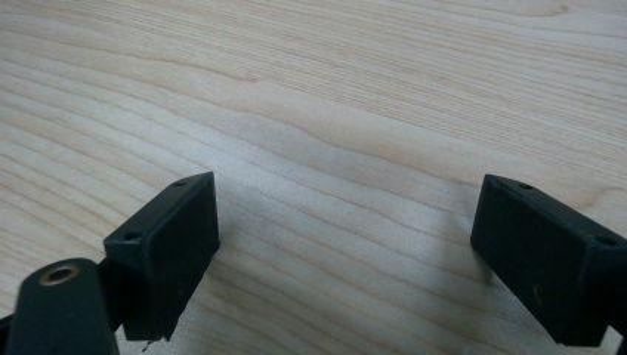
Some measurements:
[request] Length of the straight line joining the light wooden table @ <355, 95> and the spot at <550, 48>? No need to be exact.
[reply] 0.09 metres
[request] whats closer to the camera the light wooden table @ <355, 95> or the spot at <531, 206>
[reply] the spot at <531, 206>
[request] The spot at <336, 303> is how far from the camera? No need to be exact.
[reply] 0.09 metres
